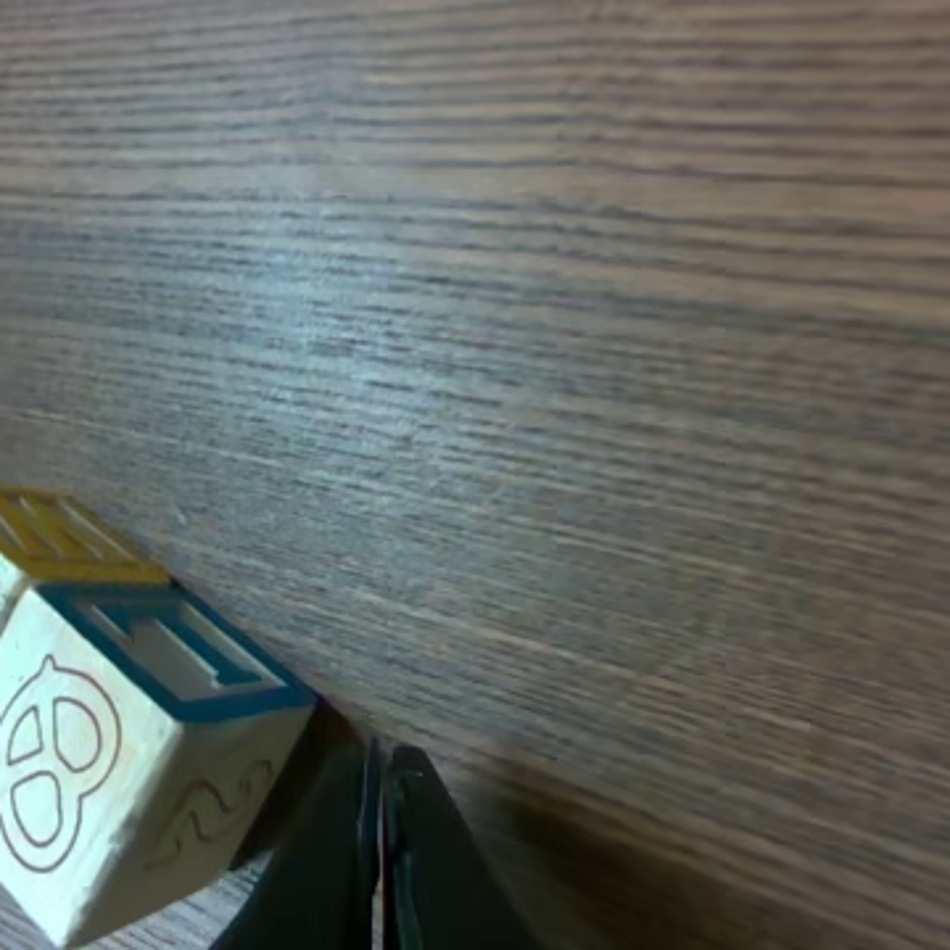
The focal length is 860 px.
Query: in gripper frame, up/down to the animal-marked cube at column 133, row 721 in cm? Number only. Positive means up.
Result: 0.8
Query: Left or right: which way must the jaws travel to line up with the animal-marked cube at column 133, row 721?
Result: left
